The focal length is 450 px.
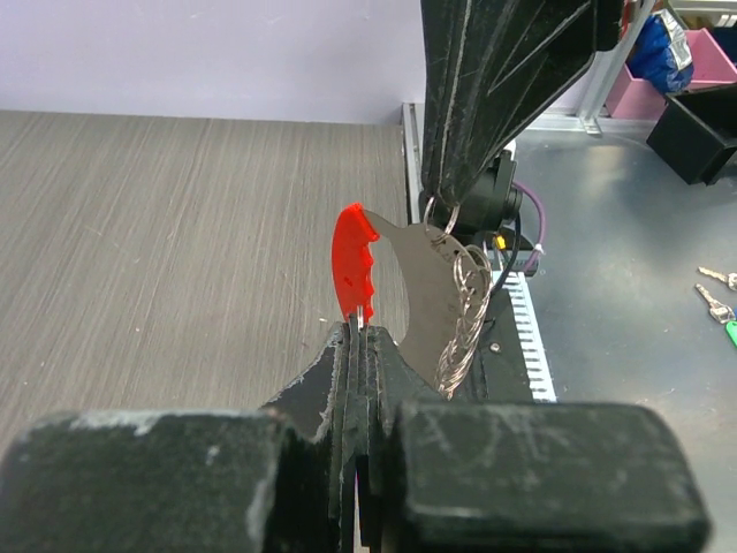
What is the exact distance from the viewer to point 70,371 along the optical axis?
1.439ft

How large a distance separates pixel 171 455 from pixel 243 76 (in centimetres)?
73.3

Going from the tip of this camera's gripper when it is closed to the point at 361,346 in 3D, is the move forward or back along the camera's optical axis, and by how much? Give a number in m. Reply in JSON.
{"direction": "back", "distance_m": 0.029}

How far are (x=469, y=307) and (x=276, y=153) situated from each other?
534mm

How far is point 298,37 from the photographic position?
62.8cm

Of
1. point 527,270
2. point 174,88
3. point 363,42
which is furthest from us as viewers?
point 174,88

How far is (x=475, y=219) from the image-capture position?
430 millimetres

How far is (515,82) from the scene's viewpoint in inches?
6.08

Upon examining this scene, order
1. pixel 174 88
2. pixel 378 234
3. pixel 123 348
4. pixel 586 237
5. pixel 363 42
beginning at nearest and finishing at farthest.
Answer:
1. pixel 378 234
2. pixel 123 348
3. pixel 586 237
4. pixel 363 42
5. pixel 174 88

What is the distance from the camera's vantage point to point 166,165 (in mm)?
623

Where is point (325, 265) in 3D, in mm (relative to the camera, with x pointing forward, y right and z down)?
(529, -51, -15)

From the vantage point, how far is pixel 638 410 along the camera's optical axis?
3.5cm

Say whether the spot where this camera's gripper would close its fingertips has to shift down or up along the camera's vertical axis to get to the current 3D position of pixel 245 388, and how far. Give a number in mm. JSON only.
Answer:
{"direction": "down", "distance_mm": 88}

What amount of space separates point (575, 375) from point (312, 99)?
1.764ft

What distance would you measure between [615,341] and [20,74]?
88.9 cm

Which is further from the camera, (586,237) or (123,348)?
(586,237)

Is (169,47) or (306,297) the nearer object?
(306,297)

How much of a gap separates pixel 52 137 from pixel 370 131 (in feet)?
1.525

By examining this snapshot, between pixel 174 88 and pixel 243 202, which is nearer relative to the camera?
pixel 243 202

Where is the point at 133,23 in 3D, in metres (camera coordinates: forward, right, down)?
(0.612, -0.324, -0.350)

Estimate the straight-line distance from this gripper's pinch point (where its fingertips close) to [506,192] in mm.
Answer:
310

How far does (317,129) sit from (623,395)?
0.534m

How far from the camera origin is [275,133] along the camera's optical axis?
677 millimetres

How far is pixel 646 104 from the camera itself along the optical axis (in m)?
0.700

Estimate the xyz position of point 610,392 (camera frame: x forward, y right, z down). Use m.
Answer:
(0.448, 0.241, 0.113)

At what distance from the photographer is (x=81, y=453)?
0.104ft

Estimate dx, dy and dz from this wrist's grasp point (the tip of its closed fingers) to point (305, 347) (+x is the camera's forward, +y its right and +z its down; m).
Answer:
(0.316, -0.062, 0.052)
